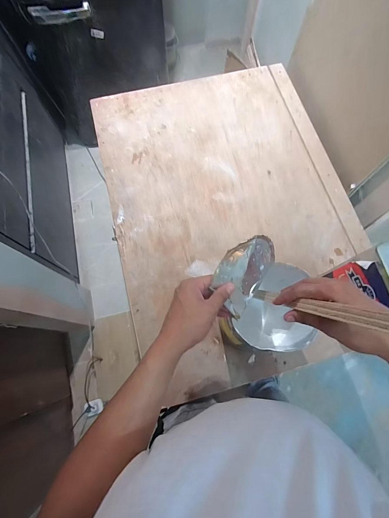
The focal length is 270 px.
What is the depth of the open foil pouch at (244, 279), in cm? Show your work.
Endpoints: (269, 238), (225, 307)
True size ≈ 13.4 cm
Size in pixels = √((269 − 225)² + (307 − 238)²) = 82 px
Distance = focal length × true size / size in pixels = 270 × 13.4 / 82 = 44.1 cm
